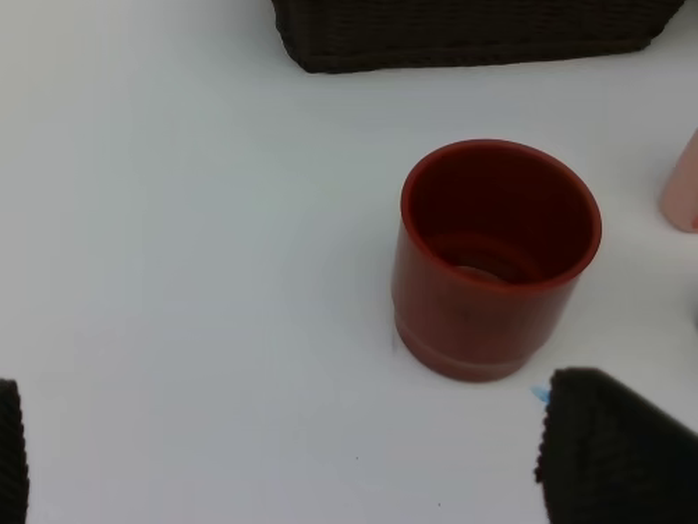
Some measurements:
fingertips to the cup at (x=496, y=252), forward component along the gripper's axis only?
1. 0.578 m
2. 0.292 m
2
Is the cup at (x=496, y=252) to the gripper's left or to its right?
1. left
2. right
2
